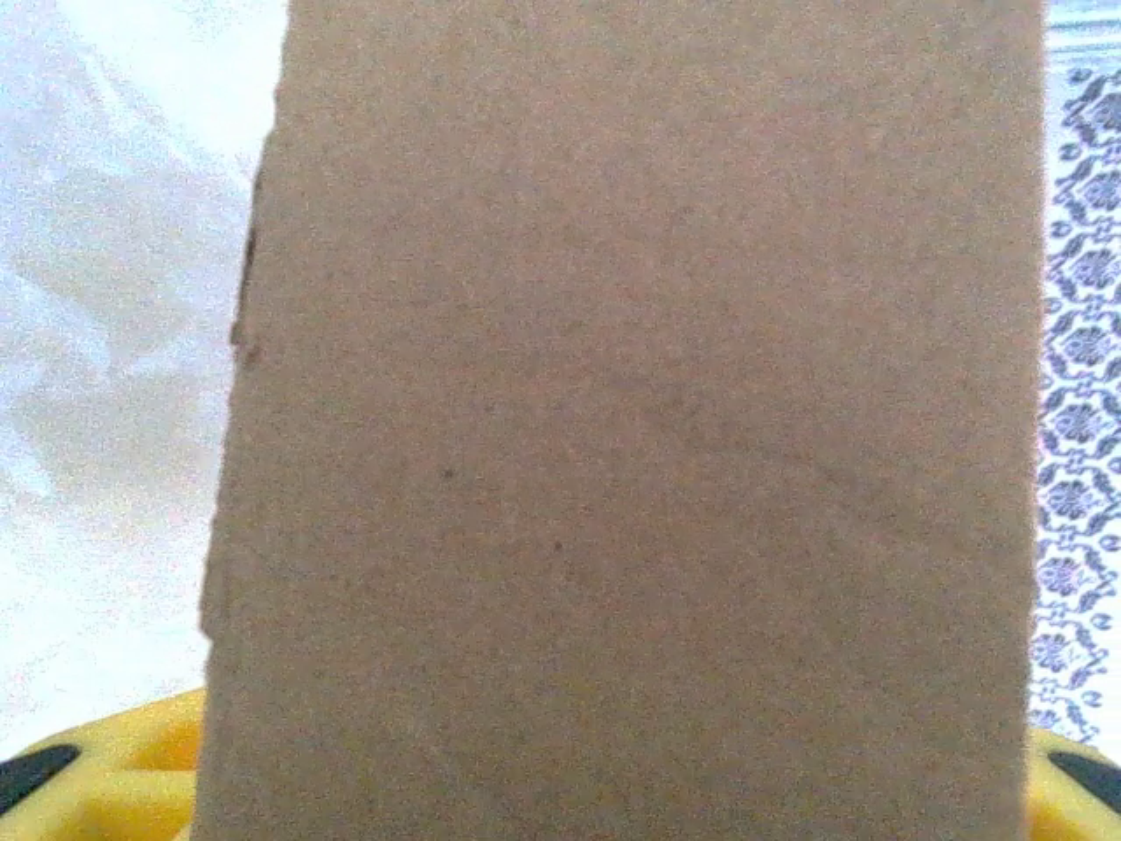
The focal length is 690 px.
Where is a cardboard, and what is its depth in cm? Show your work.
Location: (631, 423)
Edges: (232, 420), (1034, 420)
Size in pixels = 1034 - 232 = 802 px
True size ~ 5.9 cm
Distance = focal length * true size / size in pixels = 690 * 5.9 / 802 = 5.1 cm
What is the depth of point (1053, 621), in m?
0.526
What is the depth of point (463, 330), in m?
0.053
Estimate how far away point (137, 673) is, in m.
0.155
